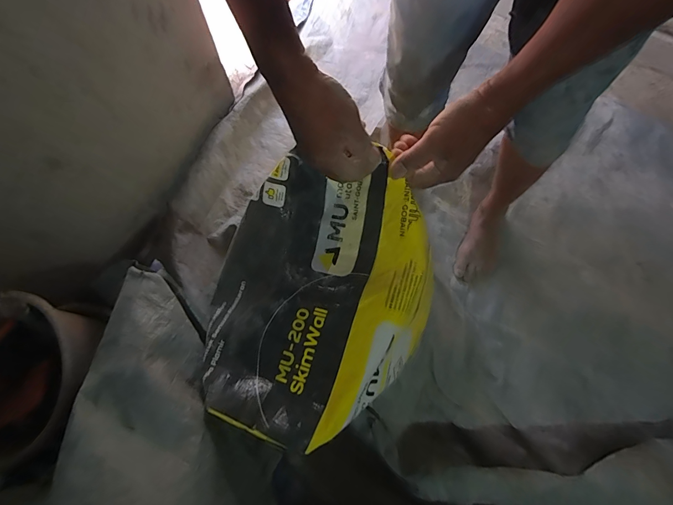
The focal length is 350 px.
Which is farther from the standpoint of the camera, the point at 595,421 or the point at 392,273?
the point at 595,421

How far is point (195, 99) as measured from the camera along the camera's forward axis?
80.1 cm

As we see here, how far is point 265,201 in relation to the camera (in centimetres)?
45.0

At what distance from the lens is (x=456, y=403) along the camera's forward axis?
30.46 inches

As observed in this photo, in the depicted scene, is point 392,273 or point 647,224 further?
point 647,224

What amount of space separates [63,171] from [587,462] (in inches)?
44.11

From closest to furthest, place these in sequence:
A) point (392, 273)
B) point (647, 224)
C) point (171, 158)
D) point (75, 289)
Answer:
point (392, 273) → point (75, 289) → point (171, 158) → point (647, 224)

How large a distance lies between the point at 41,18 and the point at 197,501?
62.2 centimetres

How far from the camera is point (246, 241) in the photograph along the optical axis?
1.526 ft

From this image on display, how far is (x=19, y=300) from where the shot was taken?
532mm

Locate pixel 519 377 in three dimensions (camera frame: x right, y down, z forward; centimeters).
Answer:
(41.9, 28.6, 80.3)

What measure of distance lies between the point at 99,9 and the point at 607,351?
1.23m

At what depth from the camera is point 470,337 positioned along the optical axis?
822 mm

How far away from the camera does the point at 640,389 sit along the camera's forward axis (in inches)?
32.25

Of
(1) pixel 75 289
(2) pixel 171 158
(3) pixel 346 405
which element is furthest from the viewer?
(2) pixel 171 158

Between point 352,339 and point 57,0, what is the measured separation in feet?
1.95

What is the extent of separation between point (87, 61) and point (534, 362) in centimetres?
105.4

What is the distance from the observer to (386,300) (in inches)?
15.31

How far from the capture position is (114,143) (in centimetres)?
64.8

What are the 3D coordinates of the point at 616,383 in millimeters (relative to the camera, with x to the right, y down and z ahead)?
(665, 310, 832)

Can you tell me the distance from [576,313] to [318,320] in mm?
786

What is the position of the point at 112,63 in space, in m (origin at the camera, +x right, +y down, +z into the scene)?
(-0.369, -0.311, 0.577)

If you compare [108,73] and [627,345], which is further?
[627,345]
